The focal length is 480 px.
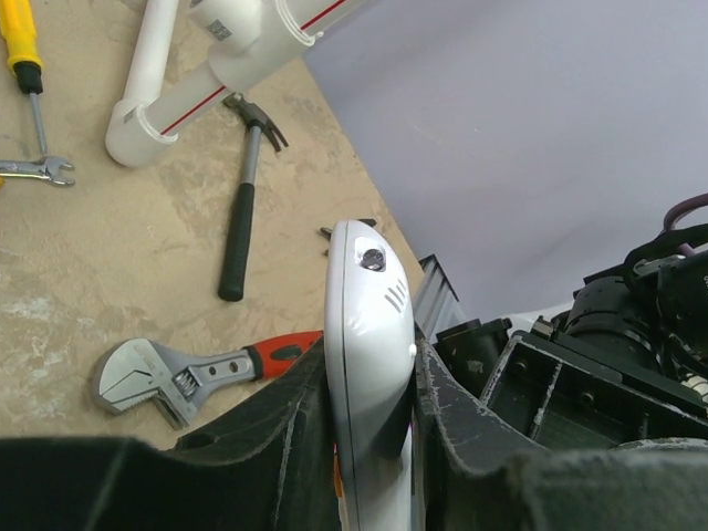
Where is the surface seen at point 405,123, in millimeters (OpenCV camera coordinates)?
(83, -226, 754)

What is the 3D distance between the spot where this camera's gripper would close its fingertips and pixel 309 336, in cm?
31.9

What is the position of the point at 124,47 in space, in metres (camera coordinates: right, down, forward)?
(-0.198, -0.190, 0.434)

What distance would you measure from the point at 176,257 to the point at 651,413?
340mm

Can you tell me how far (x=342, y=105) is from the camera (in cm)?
78.0

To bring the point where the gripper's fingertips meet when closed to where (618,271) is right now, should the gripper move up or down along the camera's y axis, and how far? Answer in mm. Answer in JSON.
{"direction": "up", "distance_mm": 22}

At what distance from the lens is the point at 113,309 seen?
33.1 centimetres

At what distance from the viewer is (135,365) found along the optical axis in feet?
1.020

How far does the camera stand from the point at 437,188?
780 mm

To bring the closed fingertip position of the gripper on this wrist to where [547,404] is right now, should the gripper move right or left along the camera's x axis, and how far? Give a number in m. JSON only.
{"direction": "right", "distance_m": 0.075}

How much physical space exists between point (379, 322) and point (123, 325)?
0.920 ft

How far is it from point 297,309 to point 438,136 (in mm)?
406

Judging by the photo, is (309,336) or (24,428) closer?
(24,428)

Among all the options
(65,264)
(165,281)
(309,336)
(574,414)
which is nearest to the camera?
(574,414)

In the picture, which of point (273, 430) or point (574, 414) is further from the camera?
point (574, 414)

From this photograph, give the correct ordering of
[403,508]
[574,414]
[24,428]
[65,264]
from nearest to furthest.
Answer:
[403,508], [574,414], [24,428], [65,264]

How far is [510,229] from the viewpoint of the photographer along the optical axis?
0.766 meters

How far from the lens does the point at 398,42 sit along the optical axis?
2.329 feet

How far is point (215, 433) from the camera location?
7.9cm

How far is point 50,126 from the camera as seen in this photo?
0.348 metres

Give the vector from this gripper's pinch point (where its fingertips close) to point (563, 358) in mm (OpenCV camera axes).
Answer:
(84, 15, 50)

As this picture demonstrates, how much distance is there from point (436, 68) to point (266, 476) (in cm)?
73.2

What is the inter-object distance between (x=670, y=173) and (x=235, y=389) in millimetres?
655

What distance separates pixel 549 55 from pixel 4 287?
66.5 cm

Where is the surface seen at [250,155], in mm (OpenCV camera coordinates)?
(-105, -113, 503)

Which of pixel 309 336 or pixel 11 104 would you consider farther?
pixel 309 336

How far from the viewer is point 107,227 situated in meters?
0.352
